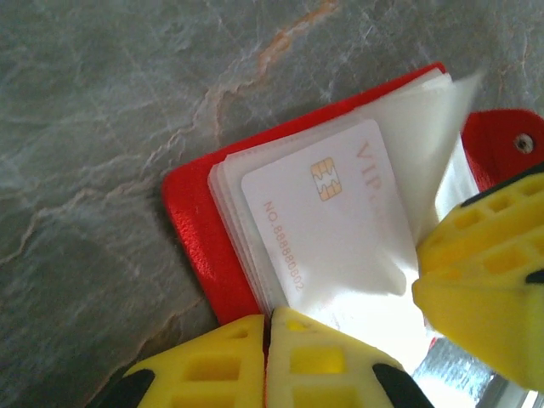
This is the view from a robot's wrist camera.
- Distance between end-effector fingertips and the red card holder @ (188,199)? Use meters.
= 0.043
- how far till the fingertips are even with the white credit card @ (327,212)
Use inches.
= 1.0
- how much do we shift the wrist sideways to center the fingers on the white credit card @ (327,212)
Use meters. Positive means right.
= 0.017
